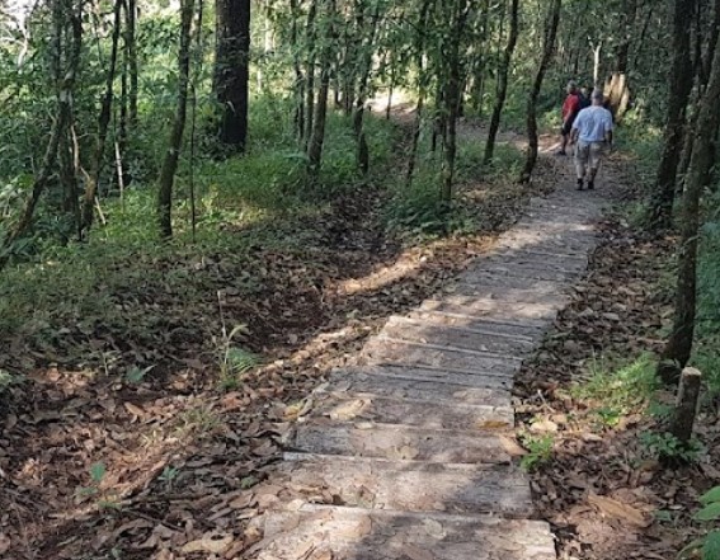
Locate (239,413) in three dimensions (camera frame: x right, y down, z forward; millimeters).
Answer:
(-833, 917, 5876)

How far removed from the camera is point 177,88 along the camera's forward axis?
9179mm

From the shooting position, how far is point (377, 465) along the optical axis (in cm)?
485

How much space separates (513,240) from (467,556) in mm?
6861

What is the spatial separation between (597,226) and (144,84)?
632 centimetres

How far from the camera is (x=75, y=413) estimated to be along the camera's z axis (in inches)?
238

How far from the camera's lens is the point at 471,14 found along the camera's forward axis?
12.0 m

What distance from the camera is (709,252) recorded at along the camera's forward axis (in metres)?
8.45

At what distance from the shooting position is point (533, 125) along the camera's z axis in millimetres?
14102

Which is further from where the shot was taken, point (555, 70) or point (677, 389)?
point (555, 70)

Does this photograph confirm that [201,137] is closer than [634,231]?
No

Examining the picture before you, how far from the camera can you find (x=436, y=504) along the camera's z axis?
4509 millimetres

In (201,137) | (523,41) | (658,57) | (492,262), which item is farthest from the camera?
(523,41)

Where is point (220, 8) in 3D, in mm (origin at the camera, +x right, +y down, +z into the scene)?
(-2095, -4085, 12119)

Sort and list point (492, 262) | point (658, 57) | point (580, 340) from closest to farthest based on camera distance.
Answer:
point (580, 340) → point (492, 262) → point (658, 57)

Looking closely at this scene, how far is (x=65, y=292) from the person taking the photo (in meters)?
7.22

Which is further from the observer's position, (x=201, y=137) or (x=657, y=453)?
(x=201, y=137)

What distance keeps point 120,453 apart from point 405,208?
266 inches

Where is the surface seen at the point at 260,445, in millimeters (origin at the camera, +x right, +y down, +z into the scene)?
(-606, 1011, 5230)

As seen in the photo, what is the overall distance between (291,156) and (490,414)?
7445 mm

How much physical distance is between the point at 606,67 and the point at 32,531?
28.8m

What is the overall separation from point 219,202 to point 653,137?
13736mm

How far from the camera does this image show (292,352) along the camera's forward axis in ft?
24.3
